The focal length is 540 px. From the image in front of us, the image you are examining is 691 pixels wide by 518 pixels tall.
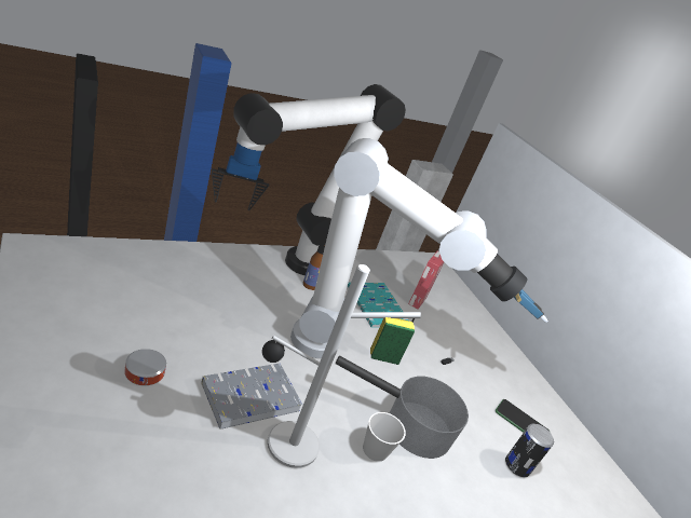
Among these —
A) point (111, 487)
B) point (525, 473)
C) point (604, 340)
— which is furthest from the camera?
point (604, 340)

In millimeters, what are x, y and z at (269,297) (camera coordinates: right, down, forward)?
(-220, 111, 1573)

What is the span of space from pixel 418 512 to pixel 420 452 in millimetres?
144

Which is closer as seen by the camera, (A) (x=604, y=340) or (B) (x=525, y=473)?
(B) (x=525, y=473)

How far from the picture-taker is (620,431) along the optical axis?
1435 mm

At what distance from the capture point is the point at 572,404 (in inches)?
61.73

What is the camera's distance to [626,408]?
142.1 centimetres

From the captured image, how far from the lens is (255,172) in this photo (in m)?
1.444

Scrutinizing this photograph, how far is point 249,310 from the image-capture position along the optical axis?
1.499m

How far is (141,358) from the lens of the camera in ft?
3.926

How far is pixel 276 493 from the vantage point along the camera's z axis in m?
1.068

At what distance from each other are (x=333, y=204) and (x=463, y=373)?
0.621 meters

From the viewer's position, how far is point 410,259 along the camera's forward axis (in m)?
2.018

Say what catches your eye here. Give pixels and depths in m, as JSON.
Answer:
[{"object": "phone", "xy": [515, 416], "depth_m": 1.463}, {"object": "bottle", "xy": [313, 269], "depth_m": 1.627}, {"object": "ball", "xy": [273, 351], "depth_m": 1.006}, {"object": "book", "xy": [249, 395], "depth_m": 1.219}]

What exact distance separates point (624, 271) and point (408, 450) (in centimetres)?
74.2

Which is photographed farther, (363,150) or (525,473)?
(525,473)

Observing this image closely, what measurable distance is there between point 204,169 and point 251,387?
1.517m

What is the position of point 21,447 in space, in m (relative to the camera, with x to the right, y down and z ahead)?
(-0.589, 0.342, 0.988)
